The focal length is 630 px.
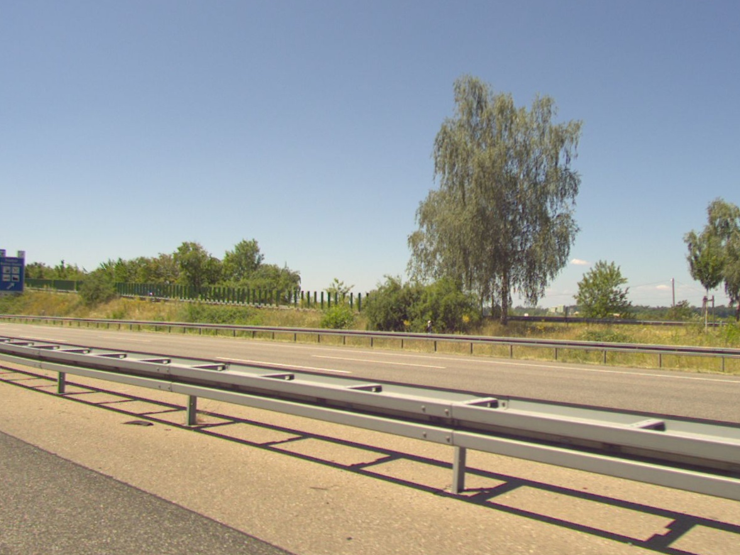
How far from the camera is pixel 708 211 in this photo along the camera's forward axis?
41.0 metres

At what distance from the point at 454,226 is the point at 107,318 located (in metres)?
40.4

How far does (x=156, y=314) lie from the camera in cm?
5486

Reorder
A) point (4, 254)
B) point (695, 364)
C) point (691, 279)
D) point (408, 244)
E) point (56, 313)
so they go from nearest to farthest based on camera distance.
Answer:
point (695, 364) < point (691, 279) < point (408, 244) < point (56, 313) < point (4, 254)

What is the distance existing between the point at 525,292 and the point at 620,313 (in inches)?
378

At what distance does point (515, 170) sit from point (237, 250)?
1469 inches

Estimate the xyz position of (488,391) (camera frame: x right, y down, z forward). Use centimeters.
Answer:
(236, 220, 1231)

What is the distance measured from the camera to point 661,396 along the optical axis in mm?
11965

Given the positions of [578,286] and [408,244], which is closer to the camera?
[578,286]

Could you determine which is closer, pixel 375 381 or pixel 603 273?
pixel 375 381

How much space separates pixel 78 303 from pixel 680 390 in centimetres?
6484

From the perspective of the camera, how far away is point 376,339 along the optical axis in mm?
30059

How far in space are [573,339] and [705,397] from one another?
16.0 metres

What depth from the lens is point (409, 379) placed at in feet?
47.9

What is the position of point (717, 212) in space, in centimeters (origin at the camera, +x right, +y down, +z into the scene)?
(2269, -412, 3991)

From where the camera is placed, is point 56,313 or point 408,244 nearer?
point 408,244

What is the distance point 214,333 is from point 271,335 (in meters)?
5.66

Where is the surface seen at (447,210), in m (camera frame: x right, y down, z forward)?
(4.64, -3.84, 36.78)

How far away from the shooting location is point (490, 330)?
113 ft

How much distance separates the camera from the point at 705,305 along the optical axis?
3149cm

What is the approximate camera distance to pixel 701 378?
17.9 meters

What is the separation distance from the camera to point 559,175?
3302cm

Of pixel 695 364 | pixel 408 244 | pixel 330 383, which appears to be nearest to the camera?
pixel 330 383
